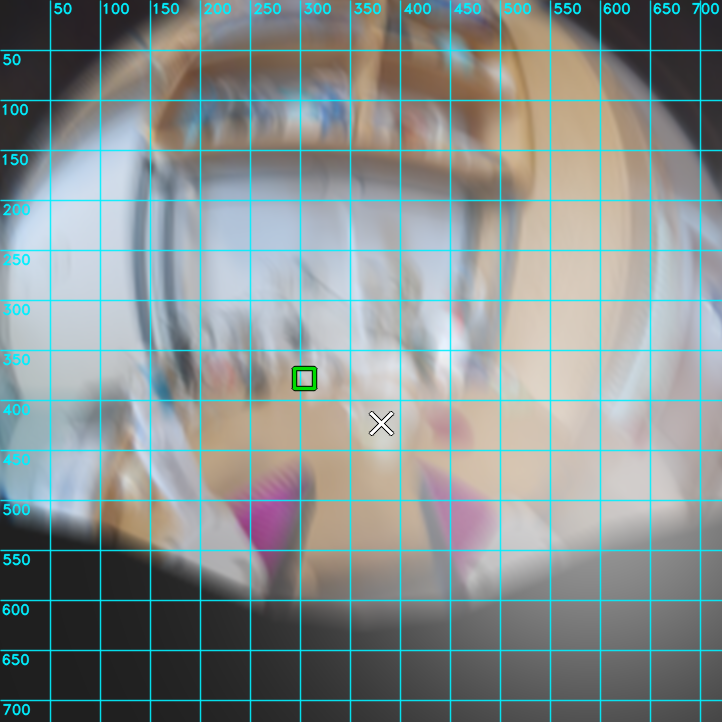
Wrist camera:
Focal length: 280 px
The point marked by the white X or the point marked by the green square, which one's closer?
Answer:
The point marked by the white X is in front.
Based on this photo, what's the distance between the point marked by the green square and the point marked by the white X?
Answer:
About 300 millimeters, straight-line.
